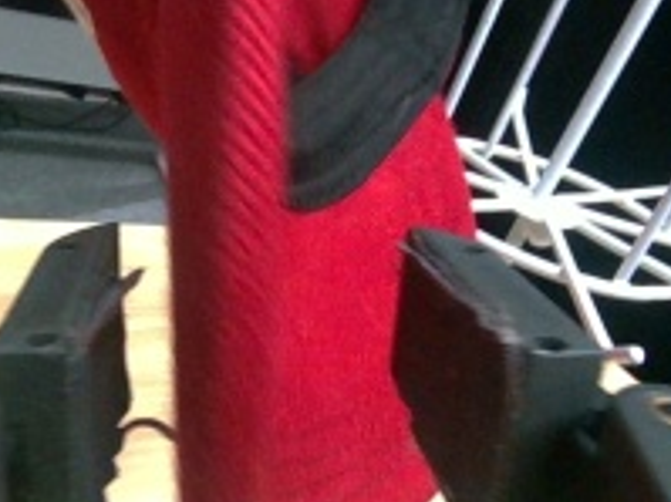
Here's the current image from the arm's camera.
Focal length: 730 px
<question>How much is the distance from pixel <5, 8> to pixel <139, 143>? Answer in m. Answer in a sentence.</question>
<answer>Going straight from pixel <5, 8> to pixel <139, 143> covers 0.61 m.</answer>
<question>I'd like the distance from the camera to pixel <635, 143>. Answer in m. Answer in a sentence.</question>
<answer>From where the picture was taken, pixel <635, 143> is about 1.42 m away.</answer>
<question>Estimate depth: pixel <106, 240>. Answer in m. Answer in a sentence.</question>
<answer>The distance from the camera to pixel <106, 240> comes out to 0.10 m.</answer>
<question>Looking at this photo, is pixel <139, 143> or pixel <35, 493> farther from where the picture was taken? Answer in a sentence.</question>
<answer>Between pixel <35, 493> and pixel <139, 143>, the one that lies farther from the camera is pixel <139, 143>.</answer>
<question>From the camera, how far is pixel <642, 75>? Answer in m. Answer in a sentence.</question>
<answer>The estimated depth of pixel <642, 75> from the camera is 1.41 m.</answer>
